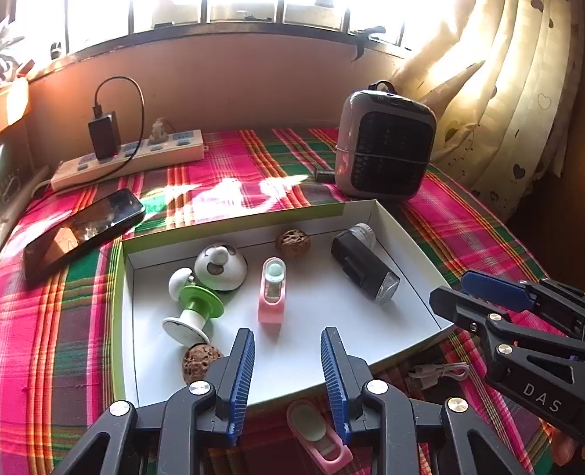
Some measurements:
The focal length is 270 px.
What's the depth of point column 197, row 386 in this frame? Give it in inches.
Point column 197, row 386 sits about 2.9 inches away.
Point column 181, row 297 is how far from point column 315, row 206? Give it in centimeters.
My estimate is 13.6 centimeters.
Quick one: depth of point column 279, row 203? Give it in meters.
0.302 meters from the camera.
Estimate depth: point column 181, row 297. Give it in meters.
Around 0.171 meters.
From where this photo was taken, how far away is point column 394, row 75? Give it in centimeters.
Point column 394, row 75 sits about 45.6 centimeters away.
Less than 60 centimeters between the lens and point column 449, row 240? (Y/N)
Y.
